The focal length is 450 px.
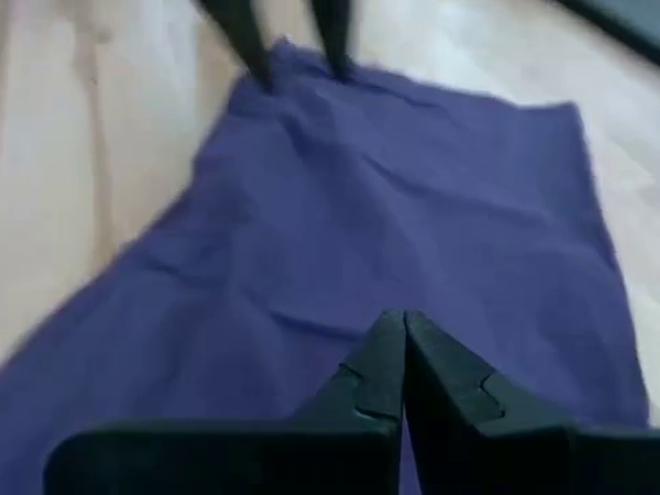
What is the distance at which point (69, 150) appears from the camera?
0.231 metres

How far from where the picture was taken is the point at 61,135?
0.238 m

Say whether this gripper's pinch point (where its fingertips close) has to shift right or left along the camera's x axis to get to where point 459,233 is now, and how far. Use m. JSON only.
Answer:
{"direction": "right", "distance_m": 0.048}

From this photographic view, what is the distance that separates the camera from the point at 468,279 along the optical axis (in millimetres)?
203

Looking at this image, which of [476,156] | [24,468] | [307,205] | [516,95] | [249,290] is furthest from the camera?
[516,95]

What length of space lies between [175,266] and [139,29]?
8.71 inches

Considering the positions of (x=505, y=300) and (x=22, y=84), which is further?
(x=22, y=84)

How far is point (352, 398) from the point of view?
0.063 m

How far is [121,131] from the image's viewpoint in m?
0.246

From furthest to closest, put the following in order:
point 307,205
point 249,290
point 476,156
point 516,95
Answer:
1. point 516,95
2. point 476,156
3. point 307,205
4. point 249,290

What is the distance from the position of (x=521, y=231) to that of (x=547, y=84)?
19.4 cm

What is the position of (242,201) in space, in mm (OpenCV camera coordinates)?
(-42, -22, 221)

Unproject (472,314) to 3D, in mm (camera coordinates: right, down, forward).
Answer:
(62, 29, 191)

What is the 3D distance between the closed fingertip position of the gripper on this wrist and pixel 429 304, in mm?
88

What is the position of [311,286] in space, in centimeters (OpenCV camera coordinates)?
(-0.7, 1.7, 19.1)

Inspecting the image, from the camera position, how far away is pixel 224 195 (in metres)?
0.222

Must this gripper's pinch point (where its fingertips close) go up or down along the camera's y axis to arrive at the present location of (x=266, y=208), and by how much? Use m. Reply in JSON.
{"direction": "up", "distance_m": 0.038}

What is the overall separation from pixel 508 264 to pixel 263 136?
150 mm

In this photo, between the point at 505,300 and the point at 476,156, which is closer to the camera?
the point at 505,300

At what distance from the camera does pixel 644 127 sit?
328mm

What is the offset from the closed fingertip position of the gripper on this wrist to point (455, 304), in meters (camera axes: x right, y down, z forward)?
(0.037, 0.006, 0.085)

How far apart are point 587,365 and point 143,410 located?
17.2cm

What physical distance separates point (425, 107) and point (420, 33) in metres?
0.126

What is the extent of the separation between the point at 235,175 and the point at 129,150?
56 millimetres

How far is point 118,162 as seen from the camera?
0.753 feet

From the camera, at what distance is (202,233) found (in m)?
0.205

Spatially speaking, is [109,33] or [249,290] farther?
[109,33]
